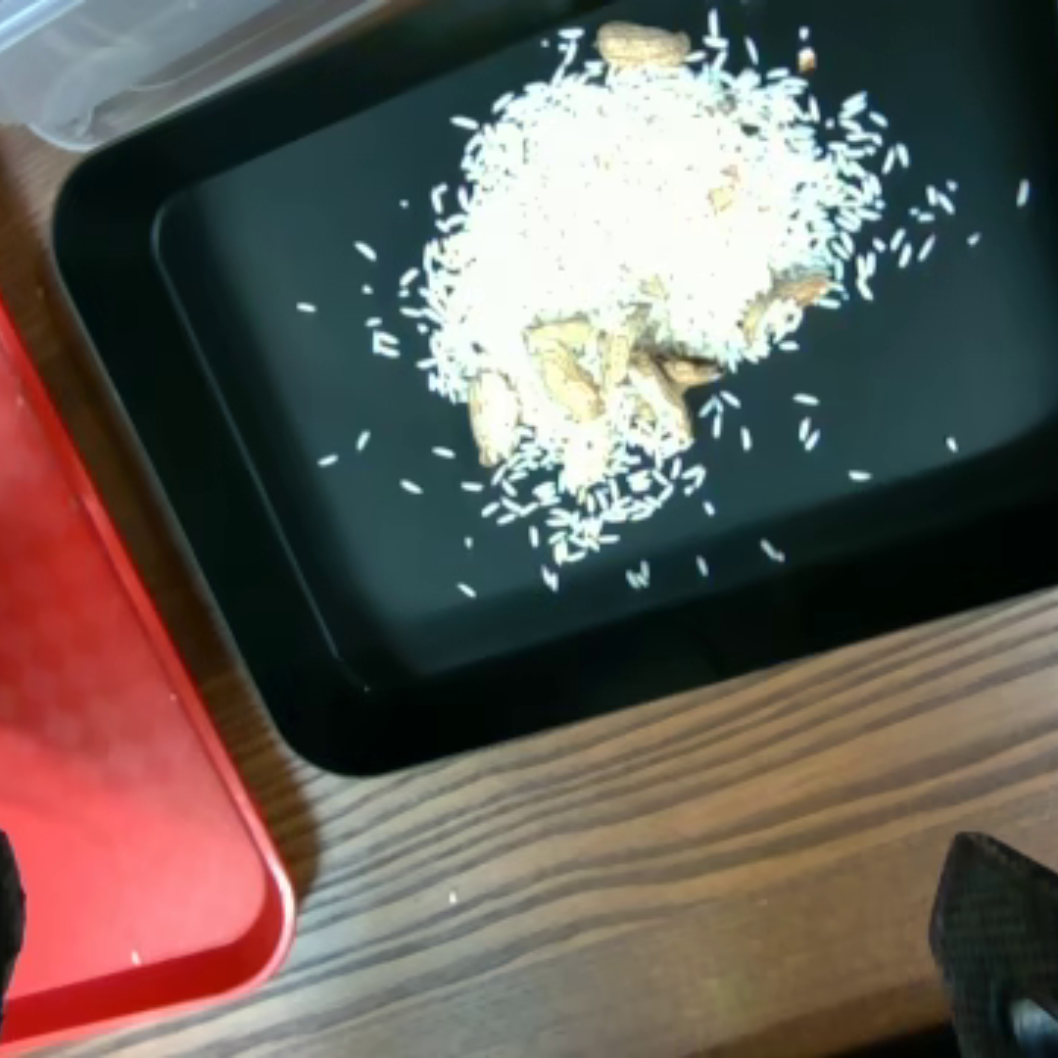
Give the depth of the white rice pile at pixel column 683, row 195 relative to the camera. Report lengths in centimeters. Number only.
25.2
